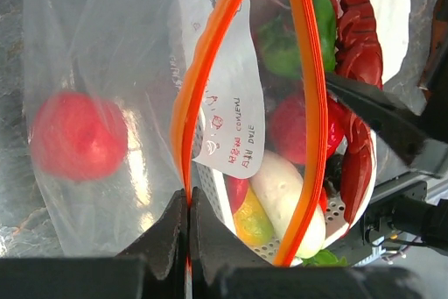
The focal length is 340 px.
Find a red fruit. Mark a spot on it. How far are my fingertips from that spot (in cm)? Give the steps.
Where the fingertips would meet: at (189, 196), depth ≈ 14.9 cm
Red fruit: at (78, 140), depth ≈ 29.8 cm
Forward = object depth - fingertip depth = 29.8 - 14.9 = 14.9 cm
Right of the fingertips ≈ -9.8 cm
Down from the fingertips ≈ -2.9 cm
Total distance = sqrt(forward^2 + right^2 + down^2) = sqrt(14.9^2 + (-9.8)^2 + (-2.9)^2) = 18.1 cm
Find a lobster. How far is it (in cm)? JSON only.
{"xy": [360, 53], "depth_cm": 31.8}
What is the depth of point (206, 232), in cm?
9.6
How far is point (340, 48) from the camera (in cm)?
32.2
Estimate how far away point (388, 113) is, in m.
0.210
